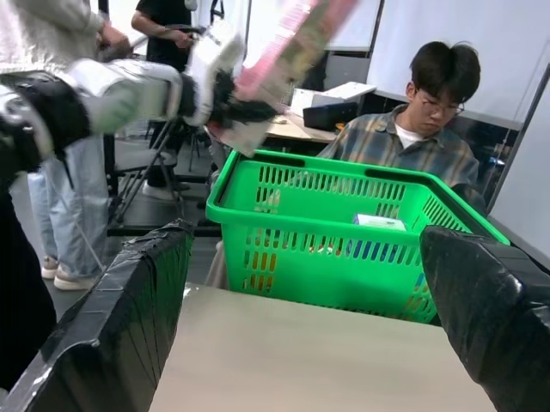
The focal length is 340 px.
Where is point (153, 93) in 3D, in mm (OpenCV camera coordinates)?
(-128, -124, 361)

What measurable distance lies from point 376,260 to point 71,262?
1335mm

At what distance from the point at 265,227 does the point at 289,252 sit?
5.6 centimetres

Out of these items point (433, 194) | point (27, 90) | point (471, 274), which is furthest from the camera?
point (433, 194)

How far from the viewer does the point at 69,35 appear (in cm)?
101.2

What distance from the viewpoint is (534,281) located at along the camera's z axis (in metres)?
0.063

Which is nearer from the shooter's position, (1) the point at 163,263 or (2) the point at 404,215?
(1) the point at 163,263

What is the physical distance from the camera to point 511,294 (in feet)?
0.207

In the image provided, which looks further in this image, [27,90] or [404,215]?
[404,215]

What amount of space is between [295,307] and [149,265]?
0.420 meters

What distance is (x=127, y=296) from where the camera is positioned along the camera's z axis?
0.062 metres

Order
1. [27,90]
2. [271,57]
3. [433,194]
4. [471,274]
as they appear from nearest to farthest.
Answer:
[471,274] → [27,90] → [271,57] → [433,194]

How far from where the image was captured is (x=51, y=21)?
967 mm

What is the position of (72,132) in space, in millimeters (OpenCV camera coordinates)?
(-185, -70, 309)

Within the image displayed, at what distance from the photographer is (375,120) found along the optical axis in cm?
102.0

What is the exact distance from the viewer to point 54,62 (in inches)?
39.75

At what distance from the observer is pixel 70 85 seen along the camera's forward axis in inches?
11.99

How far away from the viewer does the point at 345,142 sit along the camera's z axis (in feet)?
3.432

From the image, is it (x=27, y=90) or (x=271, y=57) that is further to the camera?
(x=271, y=57)

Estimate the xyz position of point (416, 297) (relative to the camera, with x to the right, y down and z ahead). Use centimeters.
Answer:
(21.2, 13.1, 49.5)

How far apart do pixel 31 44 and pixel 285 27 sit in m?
0.947

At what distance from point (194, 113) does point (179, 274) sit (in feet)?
1.192

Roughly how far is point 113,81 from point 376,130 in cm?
83.6
